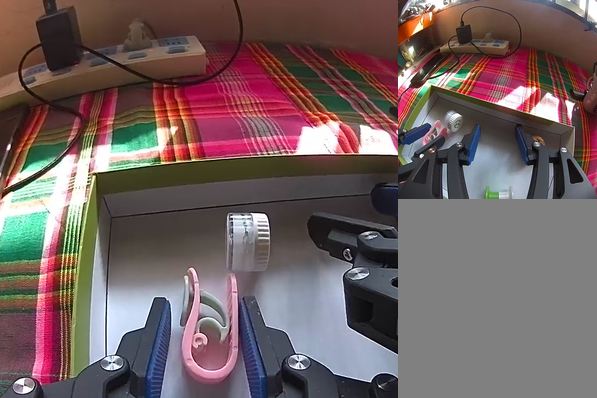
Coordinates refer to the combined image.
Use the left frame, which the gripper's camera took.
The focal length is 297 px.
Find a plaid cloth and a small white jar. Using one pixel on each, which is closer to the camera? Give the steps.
Plaid cloth: at (242, 115), depth ~ 23.2 cm
Small white jar: at (248, 241), depth ~ 12.4 cm
Compare the depths: 12.4 < 23.2
Answer: small white jar
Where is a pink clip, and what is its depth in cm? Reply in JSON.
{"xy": [208, 332], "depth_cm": 11.2}
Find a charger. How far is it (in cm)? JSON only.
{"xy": [59, 36], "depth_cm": 23.2}
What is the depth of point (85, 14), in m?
0.29
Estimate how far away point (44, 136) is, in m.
0.22
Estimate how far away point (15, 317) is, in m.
0.13
